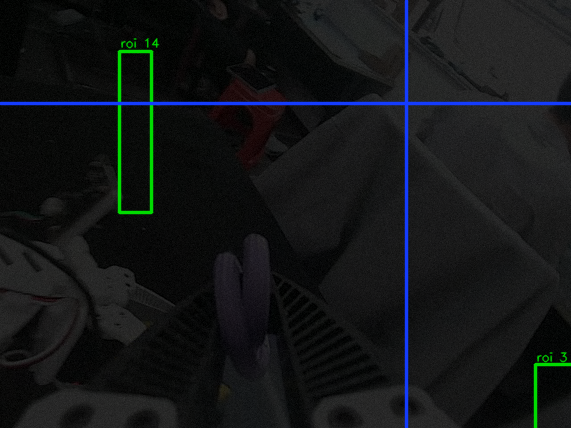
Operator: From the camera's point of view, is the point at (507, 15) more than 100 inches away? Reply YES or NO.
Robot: NO.
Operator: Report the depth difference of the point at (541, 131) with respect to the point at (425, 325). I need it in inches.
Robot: ~6.6 inches.
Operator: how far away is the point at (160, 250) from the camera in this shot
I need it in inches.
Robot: ~21.0 inches.
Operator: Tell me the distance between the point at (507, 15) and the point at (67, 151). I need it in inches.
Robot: ~85.5 inches.
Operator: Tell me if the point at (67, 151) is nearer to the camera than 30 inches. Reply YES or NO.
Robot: YES.
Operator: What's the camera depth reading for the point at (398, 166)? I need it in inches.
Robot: ~28.1 inches.
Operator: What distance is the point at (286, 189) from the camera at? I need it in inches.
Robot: ~33.4 inches.
